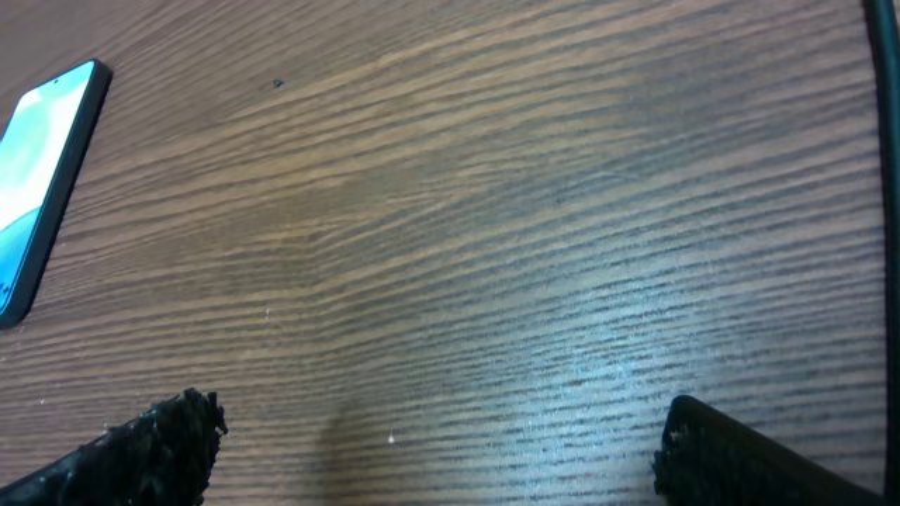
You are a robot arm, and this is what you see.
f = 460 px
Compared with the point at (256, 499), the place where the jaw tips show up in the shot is higher.
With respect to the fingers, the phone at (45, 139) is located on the left.
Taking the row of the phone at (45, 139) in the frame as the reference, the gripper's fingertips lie below it.
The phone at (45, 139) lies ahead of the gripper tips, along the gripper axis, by 0.179 metres.
